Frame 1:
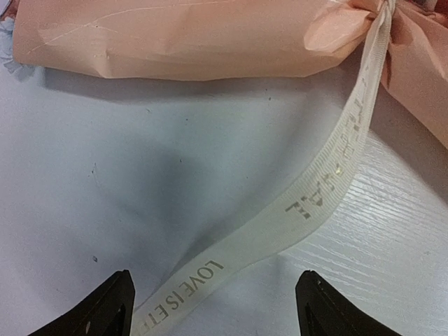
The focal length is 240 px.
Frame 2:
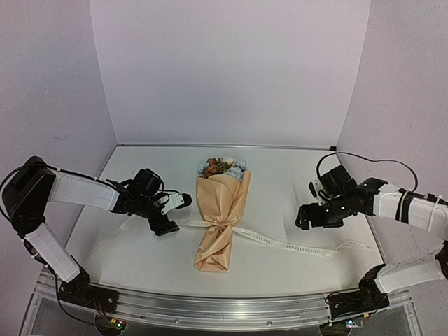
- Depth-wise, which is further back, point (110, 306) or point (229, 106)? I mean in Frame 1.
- Point (229, 106).
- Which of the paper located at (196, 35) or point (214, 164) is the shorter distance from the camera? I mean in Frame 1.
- The paper located at (196, 35).
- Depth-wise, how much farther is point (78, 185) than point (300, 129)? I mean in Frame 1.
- About 1.2 in.
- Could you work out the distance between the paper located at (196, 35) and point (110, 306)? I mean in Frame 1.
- About 4.4 in.
